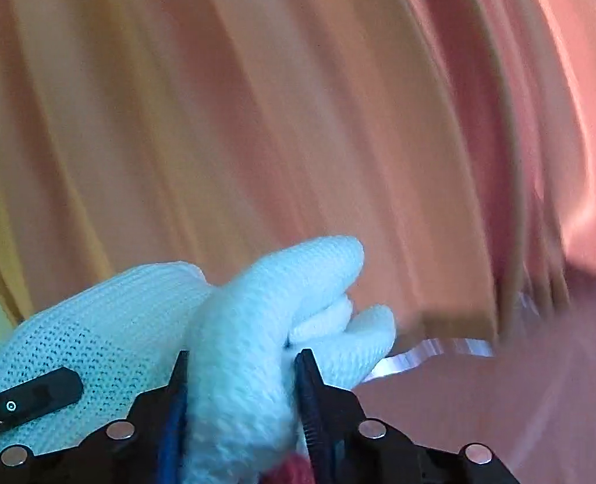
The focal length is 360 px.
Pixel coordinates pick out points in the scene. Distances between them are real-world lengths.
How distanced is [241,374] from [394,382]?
51.8 cm

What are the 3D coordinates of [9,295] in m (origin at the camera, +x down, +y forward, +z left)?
(0.116, 0.624, 0.655)

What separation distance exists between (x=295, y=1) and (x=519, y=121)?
0.914 feet

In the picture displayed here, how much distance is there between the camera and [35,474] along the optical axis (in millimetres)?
54

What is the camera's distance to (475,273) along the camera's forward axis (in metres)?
0.433

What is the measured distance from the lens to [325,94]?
0.368 metres

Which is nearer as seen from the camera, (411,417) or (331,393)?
(331,393)

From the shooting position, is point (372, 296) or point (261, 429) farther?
point (372, 296)

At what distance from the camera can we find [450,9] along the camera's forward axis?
298 millimetres

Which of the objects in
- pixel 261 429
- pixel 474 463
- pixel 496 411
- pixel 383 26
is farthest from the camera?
pixel 496 411

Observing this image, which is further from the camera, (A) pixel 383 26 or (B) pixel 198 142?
(B) pixel 198 142

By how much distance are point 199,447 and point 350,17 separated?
1.245 ft

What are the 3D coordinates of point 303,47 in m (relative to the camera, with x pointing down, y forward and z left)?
(-0.204, 0.341, -0.014)

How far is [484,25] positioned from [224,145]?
0.345m

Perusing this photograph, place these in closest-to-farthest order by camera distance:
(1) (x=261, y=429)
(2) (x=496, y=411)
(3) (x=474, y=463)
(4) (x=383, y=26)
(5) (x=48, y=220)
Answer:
1. (3) (x=474, y=463)
2. (1) (x=261, y=429)
3. (4) (x=383, y=26)
4. (2) (x=496, y=411)
5. (5) (x=48, y=220)

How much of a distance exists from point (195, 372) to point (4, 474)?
0.065m

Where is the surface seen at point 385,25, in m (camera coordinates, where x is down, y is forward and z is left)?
(-0.219, 0.313, -0.098)

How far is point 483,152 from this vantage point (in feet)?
1.254

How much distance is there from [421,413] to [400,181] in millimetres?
337

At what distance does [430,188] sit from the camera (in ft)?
1.314

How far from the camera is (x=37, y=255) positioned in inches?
21.78

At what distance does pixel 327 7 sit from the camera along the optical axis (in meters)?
0.316

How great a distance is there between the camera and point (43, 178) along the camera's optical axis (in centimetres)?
51.0
